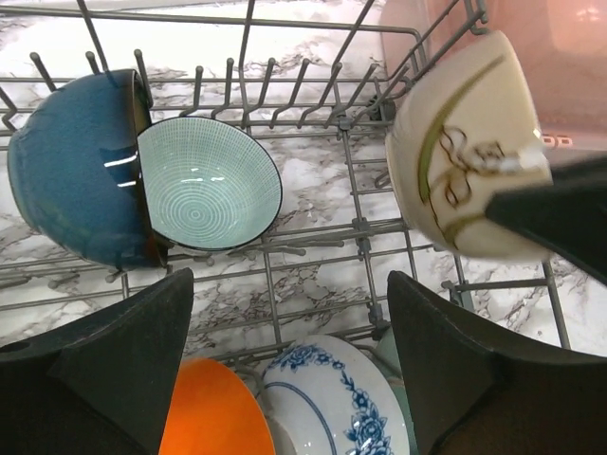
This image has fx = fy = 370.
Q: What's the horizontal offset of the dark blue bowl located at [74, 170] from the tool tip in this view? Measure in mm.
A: Left by 107mm
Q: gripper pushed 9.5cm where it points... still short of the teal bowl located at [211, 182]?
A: Yep
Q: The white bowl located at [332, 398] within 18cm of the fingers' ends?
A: Yep
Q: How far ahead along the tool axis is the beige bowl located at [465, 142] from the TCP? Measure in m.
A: 0.050m
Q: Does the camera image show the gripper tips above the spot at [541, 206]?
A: Nope
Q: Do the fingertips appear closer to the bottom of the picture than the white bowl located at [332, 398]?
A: Nope
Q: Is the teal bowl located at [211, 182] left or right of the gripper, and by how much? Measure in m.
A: Left by 0.070m
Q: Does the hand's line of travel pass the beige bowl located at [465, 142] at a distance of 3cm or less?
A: Nope
